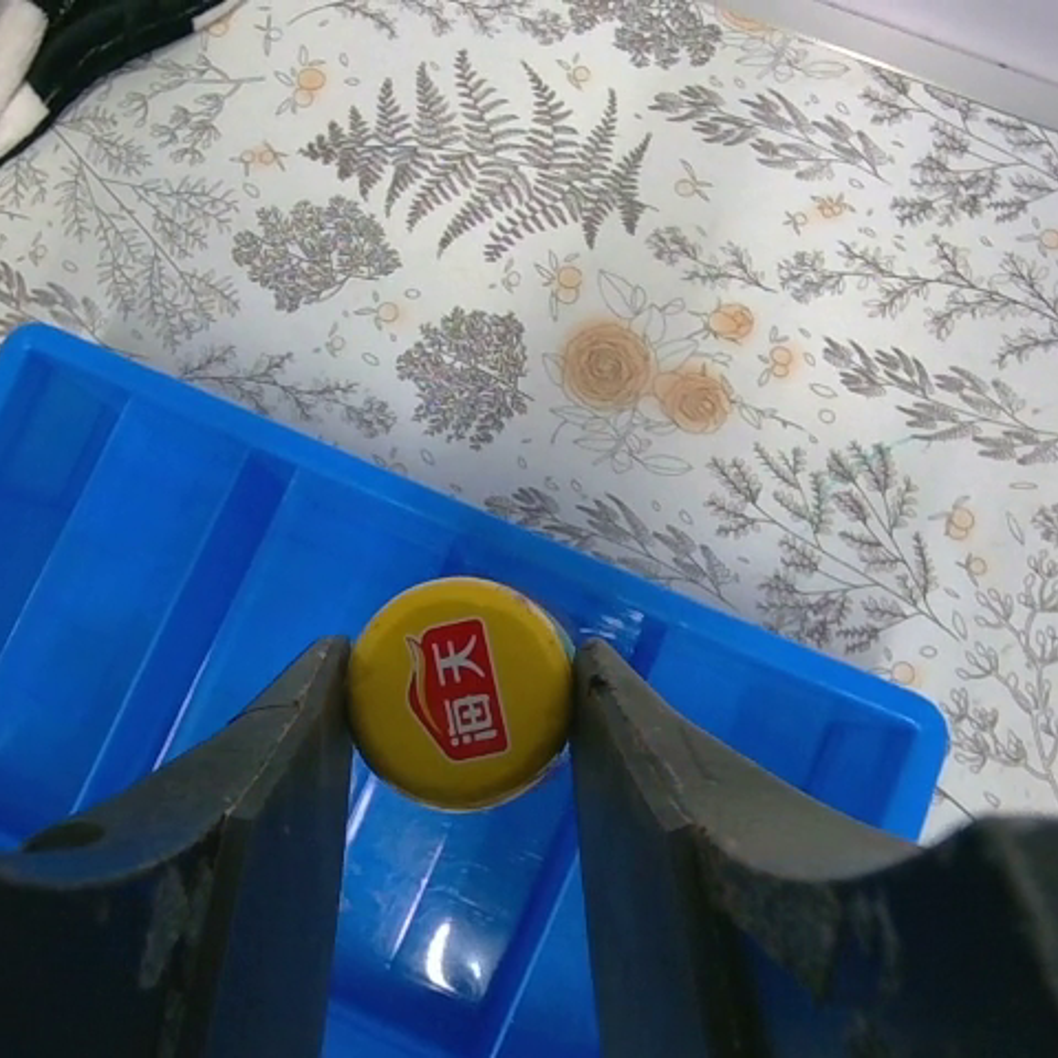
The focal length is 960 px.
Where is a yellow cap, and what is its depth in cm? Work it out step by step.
Position in the image: (461, 649)
Opposite edges: (460, 578), (460, 807)
Apparent size = 807 - 578 = 229 px
True size ≈ 3.2 cm
Depth = focal length · true size / apparent size = 960 · 3.2 / 229 = 13.4 cm
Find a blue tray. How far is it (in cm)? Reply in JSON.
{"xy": [144, 541], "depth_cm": 40.4}
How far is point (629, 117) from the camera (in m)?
0.430
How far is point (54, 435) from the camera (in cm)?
37.0
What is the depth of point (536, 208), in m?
0.425
